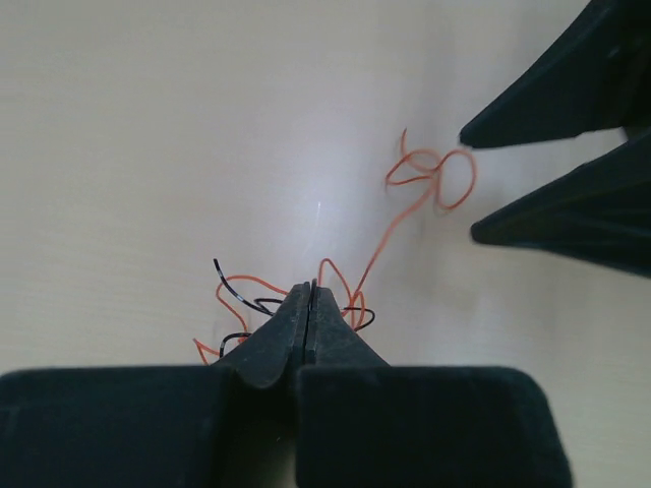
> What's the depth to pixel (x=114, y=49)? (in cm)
32.7 cm
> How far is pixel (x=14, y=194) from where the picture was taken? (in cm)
30.6 cm
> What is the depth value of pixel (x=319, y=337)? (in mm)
94 mm
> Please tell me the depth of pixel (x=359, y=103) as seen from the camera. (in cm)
31.3 cm
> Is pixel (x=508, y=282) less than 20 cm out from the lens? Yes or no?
no
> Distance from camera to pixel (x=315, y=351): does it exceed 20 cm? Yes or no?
no
